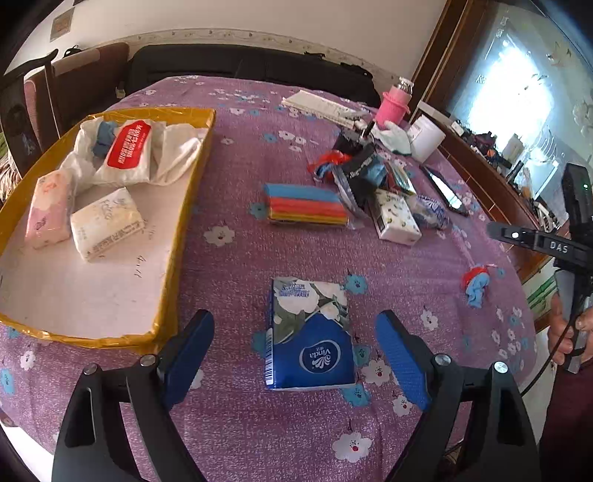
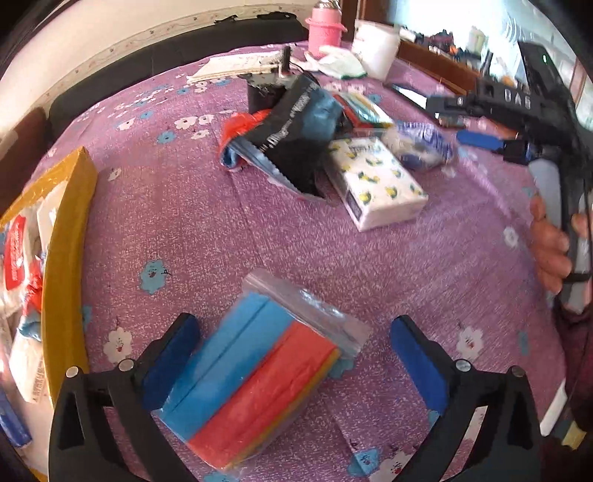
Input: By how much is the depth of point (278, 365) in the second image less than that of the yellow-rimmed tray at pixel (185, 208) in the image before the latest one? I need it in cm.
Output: 6.7 centimetres
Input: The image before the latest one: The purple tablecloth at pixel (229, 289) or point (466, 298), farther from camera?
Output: Point (466, 298)
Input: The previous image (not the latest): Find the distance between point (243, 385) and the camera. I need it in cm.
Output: 12.3 centimetres
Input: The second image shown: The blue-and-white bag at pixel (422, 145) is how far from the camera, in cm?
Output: 17.4 centimetres
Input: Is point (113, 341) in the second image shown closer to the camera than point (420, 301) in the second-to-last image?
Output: Yes
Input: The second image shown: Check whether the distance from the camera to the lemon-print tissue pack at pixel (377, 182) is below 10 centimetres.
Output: No
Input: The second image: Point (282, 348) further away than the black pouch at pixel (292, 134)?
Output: No
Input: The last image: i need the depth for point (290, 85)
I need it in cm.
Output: 16.3 centimetres
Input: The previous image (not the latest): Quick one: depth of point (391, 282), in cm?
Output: 21.3 centimetres
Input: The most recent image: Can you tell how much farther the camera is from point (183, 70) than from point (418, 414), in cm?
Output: 30.7 centimetres
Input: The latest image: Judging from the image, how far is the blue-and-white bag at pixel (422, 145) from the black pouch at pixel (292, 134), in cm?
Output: 13.6 centimetres
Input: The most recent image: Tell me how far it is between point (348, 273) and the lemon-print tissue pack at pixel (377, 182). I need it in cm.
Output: 6.1 centimetres
